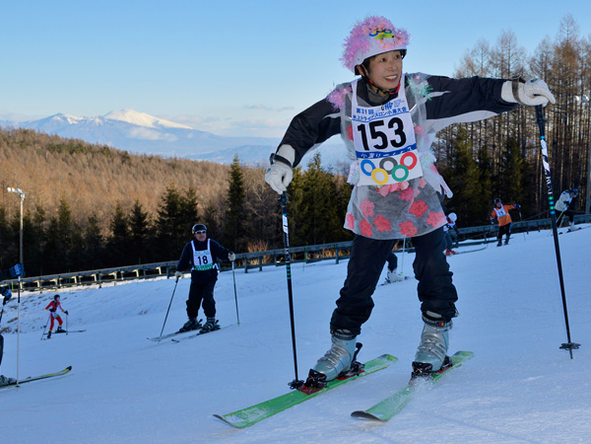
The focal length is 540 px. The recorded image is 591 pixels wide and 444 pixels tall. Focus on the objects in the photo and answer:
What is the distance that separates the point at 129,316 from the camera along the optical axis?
20.1 metres

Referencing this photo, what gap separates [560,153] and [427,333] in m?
45.4

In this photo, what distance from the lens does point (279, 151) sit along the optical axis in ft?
11.7

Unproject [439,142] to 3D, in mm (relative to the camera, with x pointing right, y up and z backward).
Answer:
(12021, 6609, -44580)

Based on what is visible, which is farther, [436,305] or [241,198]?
[241,198]

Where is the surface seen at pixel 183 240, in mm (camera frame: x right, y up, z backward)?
(-9744, -1594, -48002)

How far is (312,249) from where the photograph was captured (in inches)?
1046

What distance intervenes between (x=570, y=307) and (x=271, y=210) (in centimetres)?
4104

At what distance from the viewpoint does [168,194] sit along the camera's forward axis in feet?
158

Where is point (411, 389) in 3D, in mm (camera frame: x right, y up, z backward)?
(599, -865, -2779)

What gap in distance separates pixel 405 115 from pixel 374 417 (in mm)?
1823

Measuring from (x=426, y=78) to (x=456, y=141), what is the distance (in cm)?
3948

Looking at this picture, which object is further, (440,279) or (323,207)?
(323,207)

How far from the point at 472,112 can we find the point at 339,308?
4.91ft

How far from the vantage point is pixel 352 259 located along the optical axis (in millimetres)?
3448

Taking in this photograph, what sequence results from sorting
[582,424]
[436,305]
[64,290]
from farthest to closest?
[64,290], [436,305], [582,424]

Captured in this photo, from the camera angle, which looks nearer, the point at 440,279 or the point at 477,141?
the point at 440,279

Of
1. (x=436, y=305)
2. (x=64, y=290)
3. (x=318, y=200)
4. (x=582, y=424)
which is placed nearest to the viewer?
(x=582, y=424)

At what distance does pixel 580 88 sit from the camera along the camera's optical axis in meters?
40.2

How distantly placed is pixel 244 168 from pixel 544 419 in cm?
5534

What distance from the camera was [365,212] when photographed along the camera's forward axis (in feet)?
11.1

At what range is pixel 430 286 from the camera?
130 inches

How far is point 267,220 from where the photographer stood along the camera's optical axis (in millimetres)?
46113
